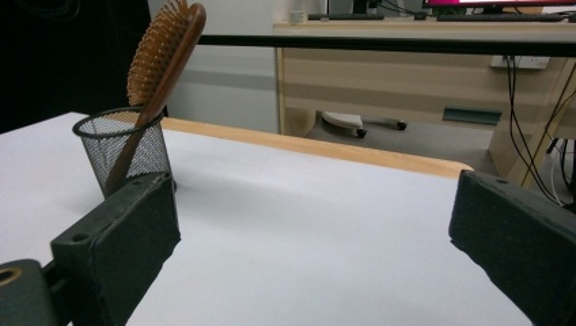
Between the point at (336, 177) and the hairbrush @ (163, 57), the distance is 9.6 inches.
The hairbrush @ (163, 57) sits 11.2 inches from the camera.
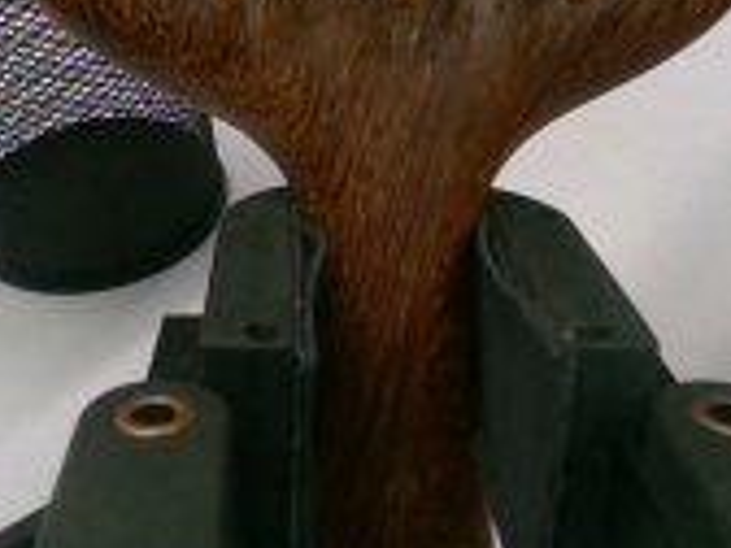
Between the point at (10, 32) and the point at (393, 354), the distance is 6.4 inches.
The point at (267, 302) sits 3.0 inches from the camera.
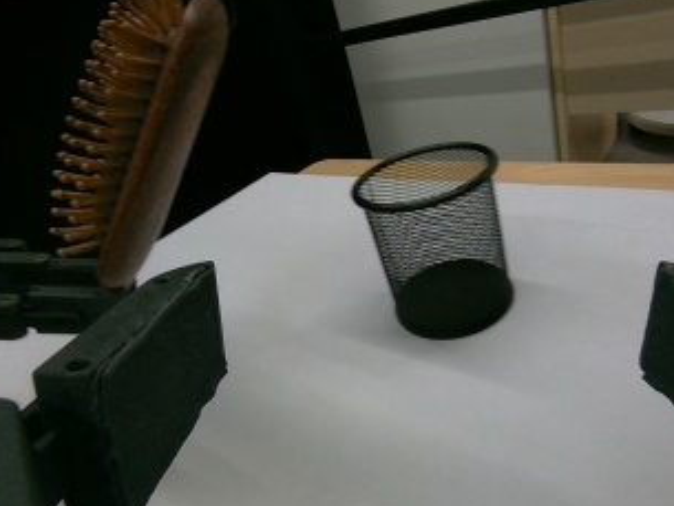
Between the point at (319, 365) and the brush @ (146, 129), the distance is 7.3 inches.
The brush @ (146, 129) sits 7.4 inches from the camera.
